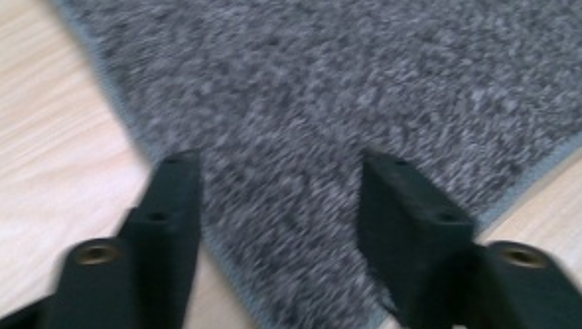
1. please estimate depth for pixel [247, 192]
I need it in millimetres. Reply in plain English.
It's 171 millimetres away.
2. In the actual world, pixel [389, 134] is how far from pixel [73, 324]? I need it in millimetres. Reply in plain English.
Roughly 158 millimetres.
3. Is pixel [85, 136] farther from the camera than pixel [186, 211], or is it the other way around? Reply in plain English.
It's pixel [85, 136].
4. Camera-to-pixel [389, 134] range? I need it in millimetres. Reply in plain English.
I'd estimate 191 millimetres.
